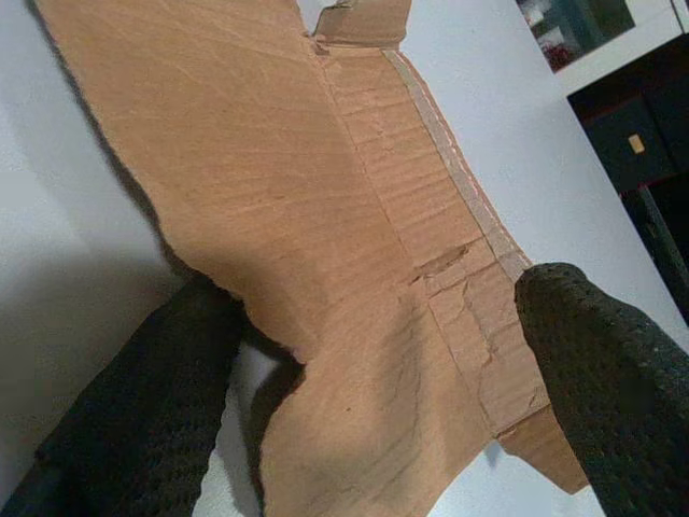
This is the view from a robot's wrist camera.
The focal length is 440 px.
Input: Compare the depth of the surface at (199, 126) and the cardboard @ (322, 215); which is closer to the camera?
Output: the surface at (199, 126)
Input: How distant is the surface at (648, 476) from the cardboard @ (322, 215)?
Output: 85 mm
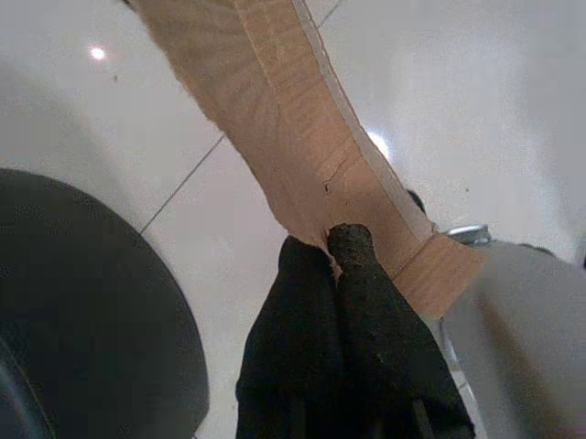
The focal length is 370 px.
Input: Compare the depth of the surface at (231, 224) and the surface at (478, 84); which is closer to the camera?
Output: the surface at (478, 84)
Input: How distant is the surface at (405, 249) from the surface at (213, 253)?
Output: 521 mm
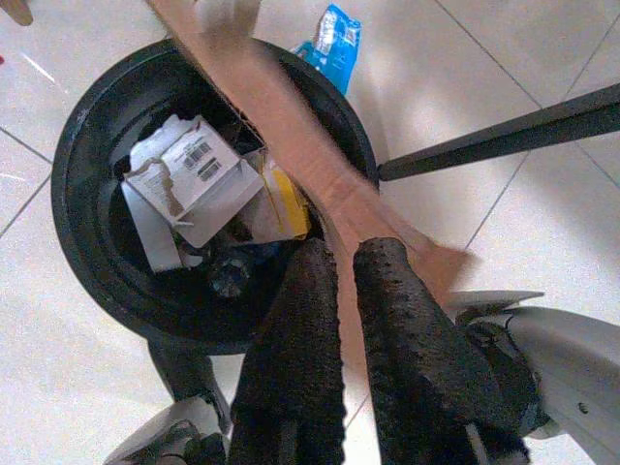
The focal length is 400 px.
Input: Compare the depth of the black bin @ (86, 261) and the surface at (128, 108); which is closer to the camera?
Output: the black bin @ (86, 261)
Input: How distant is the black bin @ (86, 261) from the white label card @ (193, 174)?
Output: 134 mm
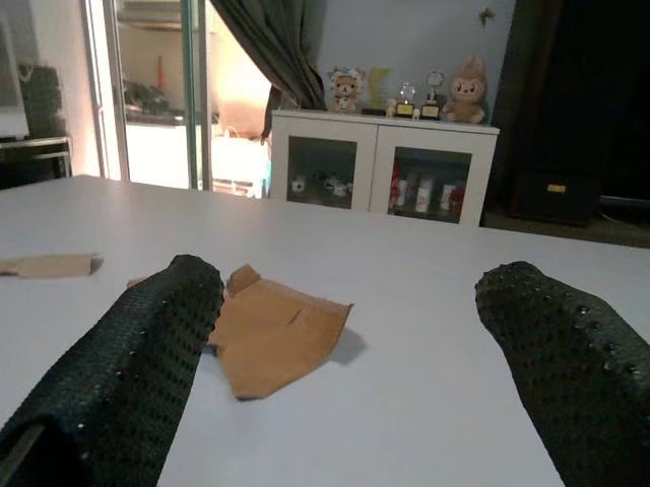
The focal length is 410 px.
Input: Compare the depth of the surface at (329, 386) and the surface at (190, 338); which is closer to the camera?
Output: the surface at (190, 338)
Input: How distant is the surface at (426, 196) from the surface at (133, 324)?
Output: 1243 mm
